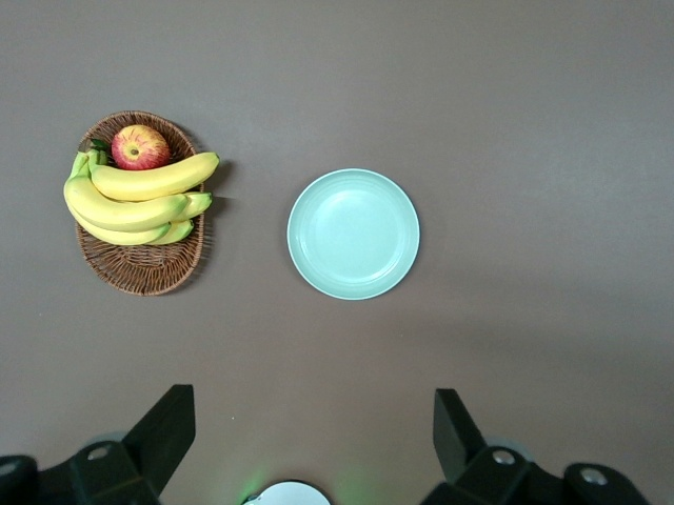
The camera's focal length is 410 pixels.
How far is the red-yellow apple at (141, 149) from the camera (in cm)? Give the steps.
Actual size ≈ 6.1 cm
Edge pixels: (141, 125), (141, 169)
Apparent size = 169 - 125 = 44 px
Depth = focal length × actual size / apparent size = 410 × 6.1 / 44 = 56.8 cm
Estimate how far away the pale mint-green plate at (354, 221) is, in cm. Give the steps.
Actual size ≈ 19.8 cm
Edge pixels: (353, 168), (353, 299)
Apparent size = 299 - 168 = 131 px
Depth = focal length × actual size / apparent size = 410 × 19.8 / 131 = 62.0 cm
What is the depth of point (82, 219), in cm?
56.5
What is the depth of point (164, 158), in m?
0.59
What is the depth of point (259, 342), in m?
0.68
